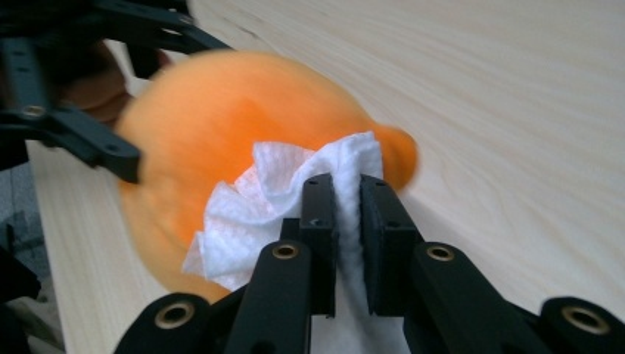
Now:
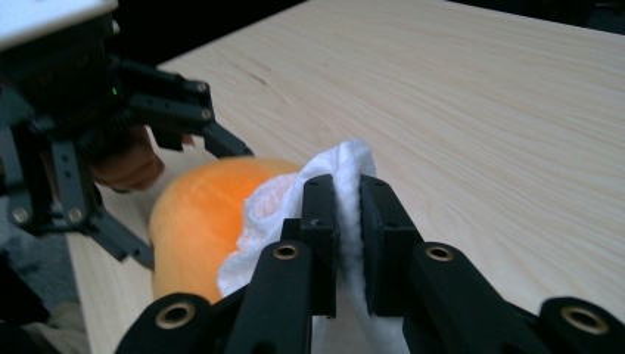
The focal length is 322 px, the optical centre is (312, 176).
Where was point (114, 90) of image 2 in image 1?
moved
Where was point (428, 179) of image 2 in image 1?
[441, 135]
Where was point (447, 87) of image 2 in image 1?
[462, 33]
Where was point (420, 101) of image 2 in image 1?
[432, 49]
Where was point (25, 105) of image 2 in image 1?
moved
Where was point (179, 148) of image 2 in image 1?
moved
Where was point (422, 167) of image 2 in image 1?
[434, 122]
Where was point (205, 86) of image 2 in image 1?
moved
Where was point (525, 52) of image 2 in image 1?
out of view
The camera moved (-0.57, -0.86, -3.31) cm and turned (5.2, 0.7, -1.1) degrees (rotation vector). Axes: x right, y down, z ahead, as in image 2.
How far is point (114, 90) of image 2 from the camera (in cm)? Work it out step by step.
Match in image 1: it moved, so can't triangulate
Depth by eye ≈ 19.1 cm
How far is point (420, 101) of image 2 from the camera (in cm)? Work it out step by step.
Match in image 1: (432, 49)
Lens distortion: small
Corrected for the turn = (432, 49) rotated by (-5.2, -0.7, 1.1) degrees = (426, 84)
Parallax in y = 84 − 101 = -17 px
Pixels from centre = 84 − 176 = -92 px
Depth = (focal length × move down − pixels from centre × move ahead) ÷ parallax = (322 × (-0.86) − (-92) × (-3.31)) ÷ (-17) = (-276.92 − 304.52) ÷ (-17) = -581.44 ÷ (-17) = 34.2 cm
